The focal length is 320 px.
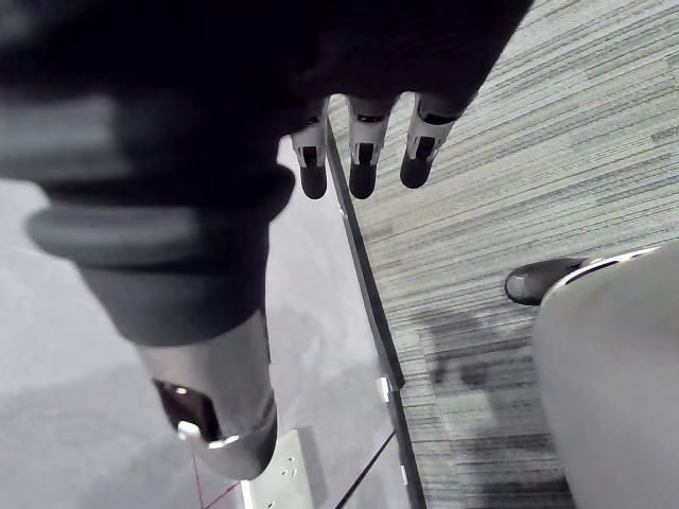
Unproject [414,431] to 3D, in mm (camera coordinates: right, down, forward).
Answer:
(165, 326, 627)

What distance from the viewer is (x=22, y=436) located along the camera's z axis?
0.561ft

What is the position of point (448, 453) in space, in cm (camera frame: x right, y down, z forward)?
(22.1, 35.2, 59.7)

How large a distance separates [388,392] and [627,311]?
50.8 cm

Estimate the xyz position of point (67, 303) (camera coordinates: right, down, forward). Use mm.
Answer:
(-173, 25, 210)

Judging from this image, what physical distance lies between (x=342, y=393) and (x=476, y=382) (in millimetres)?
280

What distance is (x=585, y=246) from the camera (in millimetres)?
525

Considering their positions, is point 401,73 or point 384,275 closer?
point 401,73

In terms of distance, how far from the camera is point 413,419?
0.631 m

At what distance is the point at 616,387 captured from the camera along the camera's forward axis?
0.443 ft

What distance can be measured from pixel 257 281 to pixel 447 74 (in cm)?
6.1

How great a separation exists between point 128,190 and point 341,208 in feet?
2.207

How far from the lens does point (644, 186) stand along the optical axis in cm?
49.3

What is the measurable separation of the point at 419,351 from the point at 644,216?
1.390 feet

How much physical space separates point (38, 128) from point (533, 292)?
1.975 ft

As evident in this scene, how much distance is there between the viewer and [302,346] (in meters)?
0.421

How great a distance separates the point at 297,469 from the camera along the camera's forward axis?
0.341m

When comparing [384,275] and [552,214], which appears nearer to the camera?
[552,214]

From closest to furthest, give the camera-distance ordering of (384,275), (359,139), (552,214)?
1. (359,139)
2. (552,214)
3. (384,275)

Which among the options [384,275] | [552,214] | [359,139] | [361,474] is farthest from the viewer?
[384,275]

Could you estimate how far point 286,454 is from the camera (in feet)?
1.097

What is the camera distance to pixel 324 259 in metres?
0.558

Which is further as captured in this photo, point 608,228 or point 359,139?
point 608,228
